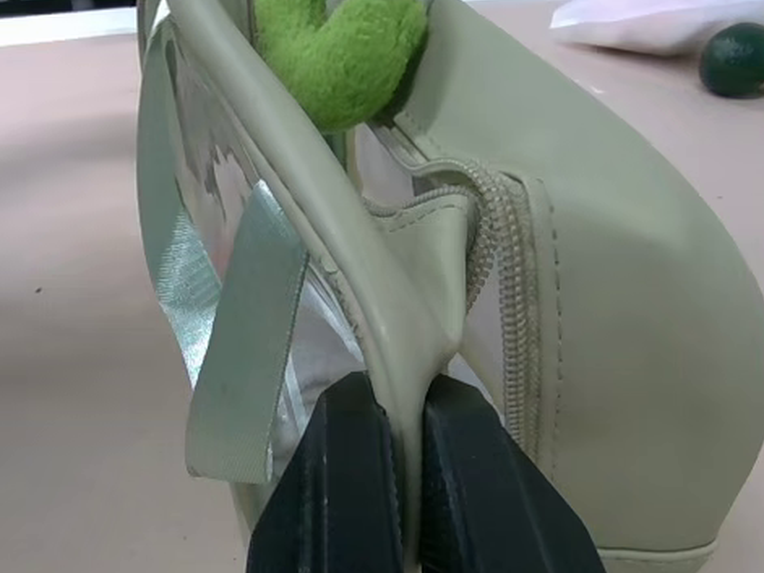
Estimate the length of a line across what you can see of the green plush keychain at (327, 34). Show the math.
True size ≈ 3.4 cm
Edge pixels: (258, 34), (424, 34)
Size in the image = 424 - 258 = 166 px
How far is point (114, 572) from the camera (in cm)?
20.8
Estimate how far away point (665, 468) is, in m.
0.117
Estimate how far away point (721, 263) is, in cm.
10.5
